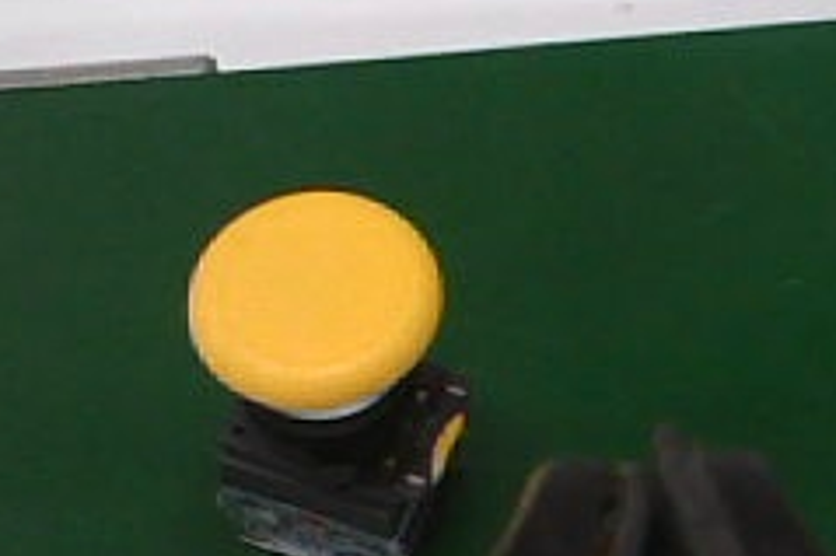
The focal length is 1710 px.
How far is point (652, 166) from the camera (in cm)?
36.8
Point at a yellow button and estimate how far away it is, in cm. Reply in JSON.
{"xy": [313, 305], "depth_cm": 26.7}
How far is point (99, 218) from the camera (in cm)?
35.4
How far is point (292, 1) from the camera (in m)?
0.480
